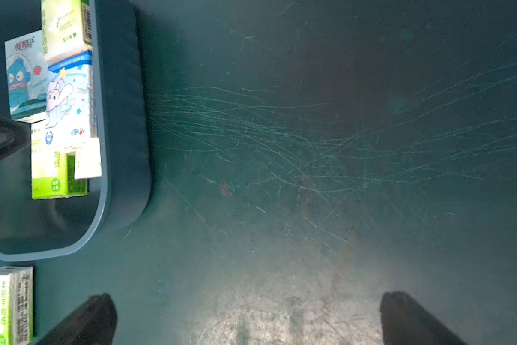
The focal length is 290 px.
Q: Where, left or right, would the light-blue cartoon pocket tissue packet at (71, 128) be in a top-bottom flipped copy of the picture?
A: left
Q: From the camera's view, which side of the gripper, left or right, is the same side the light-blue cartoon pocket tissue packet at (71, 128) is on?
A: left
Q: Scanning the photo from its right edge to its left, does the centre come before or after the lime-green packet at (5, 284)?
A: before
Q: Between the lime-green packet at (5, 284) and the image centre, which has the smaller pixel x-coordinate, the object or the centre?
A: the object
